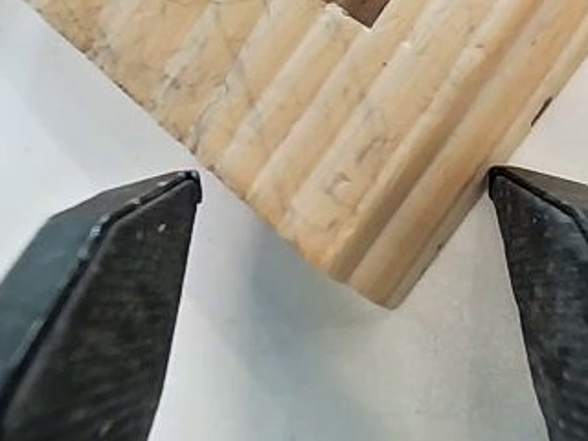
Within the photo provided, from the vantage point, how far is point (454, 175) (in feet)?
0.298

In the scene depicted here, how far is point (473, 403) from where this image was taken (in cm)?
9.5

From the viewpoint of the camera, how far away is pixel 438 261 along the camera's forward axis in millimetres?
104

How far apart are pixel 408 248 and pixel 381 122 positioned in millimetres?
23

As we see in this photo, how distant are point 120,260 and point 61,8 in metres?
0.083

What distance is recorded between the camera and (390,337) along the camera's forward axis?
0.340ft

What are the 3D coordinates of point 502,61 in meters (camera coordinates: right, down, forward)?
(0.033, -0.025, 0.084)

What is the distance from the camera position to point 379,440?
3.93 inches

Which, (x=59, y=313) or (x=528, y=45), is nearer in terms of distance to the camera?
(x=59, y=313)

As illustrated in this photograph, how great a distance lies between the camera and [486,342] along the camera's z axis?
0.097 meters

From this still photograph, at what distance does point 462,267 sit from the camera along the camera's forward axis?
0.102 m

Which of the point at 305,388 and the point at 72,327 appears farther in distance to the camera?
the point at 305,388

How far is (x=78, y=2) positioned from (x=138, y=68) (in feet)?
0.097

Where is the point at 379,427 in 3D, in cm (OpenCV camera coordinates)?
(1.5, 3.6, 10.0)

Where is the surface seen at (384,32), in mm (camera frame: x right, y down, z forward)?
(15, -31, 89)

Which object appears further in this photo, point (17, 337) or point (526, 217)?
point (526, 217)

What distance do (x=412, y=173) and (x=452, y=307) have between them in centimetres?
3.0

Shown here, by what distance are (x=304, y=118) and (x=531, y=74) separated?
0.130 ft

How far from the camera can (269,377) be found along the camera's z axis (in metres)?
0.111

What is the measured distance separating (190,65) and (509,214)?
0.211ft

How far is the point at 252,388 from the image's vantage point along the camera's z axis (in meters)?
0.112
